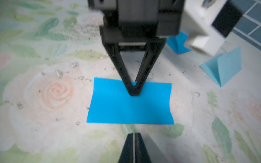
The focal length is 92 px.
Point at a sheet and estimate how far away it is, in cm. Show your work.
Location: (129, 107)
Endpoints: (91, 100), (169, 103)
Size in pixels = √((169 - 91)² + (103 - 100)²) = 78 px
Actual size ≈ 11.8 cm
Distance from the camera = focal length · actual size / size in pixels = 92 · 11.8 / 78 = 13.9 cm
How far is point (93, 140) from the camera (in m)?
0.105
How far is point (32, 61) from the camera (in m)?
0.136
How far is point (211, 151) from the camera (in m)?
0.125
